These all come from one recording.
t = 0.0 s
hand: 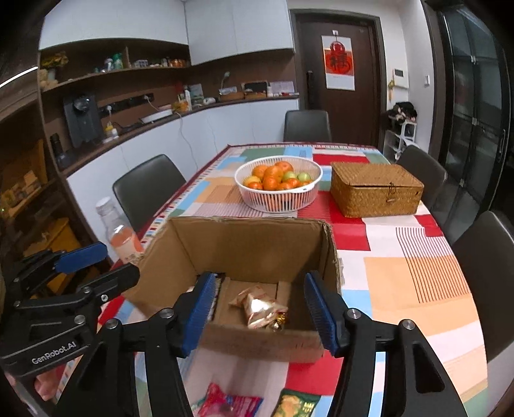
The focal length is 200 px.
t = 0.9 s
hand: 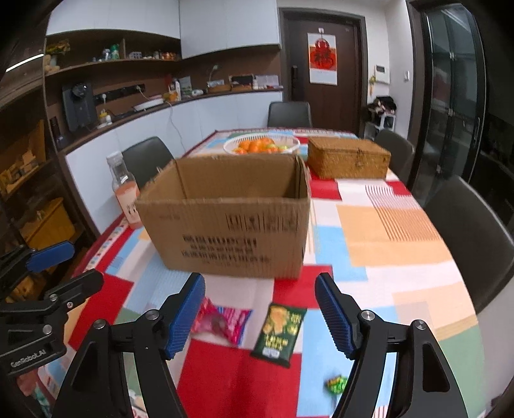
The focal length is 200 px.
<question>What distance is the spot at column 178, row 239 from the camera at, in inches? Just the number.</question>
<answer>10.3</answer>
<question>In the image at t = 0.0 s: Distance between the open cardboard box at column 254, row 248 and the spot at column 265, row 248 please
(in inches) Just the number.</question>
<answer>0.7</answer>
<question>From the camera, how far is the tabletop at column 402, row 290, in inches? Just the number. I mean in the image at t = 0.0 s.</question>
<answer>10.8</answer>
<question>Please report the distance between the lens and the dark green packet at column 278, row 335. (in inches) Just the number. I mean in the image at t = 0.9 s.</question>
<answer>8.7</answer>
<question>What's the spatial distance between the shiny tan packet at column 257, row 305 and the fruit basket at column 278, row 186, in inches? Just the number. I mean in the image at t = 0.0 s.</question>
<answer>12.4</answer>
